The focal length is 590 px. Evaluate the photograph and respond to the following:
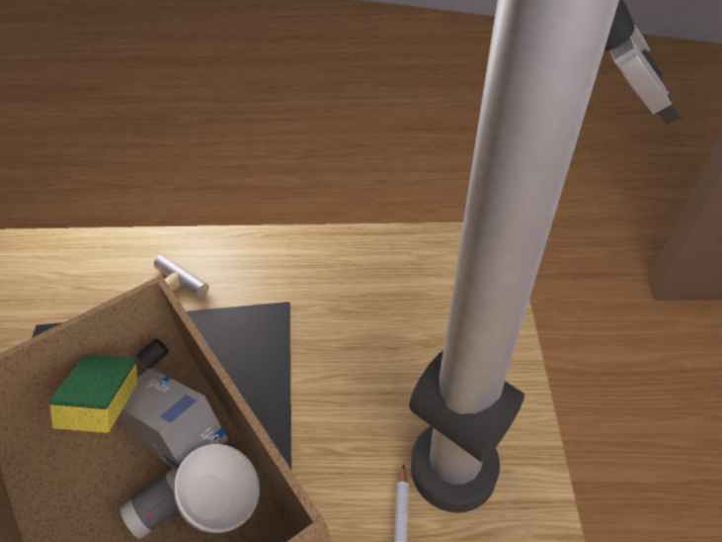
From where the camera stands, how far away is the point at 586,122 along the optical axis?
2.367m

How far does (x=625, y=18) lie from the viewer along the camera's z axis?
1.856ft

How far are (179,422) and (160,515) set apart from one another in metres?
0.116

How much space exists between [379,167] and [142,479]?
162.9 cm

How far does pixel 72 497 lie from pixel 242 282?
399mm

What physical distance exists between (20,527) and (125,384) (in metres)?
0.230

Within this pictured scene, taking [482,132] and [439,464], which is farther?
[439,464]

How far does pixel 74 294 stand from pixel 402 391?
0.578 m

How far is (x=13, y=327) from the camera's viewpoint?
3.133ft

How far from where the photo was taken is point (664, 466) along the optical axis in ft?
4.678

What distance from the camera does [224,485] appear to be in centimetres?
72.2

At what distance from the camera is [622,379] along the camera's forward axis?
1587 millimetres

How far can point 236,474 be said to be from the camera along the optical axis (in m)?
0.726

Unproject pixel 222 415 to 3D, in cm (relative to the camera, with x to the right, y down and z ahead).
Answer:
(-19.4, 20.3, 83.2)

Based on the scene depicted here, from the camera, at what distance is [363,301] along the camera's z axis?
3.166ft

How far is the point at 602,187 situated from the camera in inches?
82.74

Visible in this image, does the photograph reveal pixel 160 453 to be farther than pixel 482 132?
Yes

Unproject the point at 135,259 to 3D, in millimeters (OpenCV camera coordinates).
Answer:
(-399, -20, 1046)

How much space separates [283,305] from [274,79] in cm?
195.8

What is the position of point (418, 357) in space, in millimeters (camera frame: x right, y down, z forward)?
(86, 130, 889)
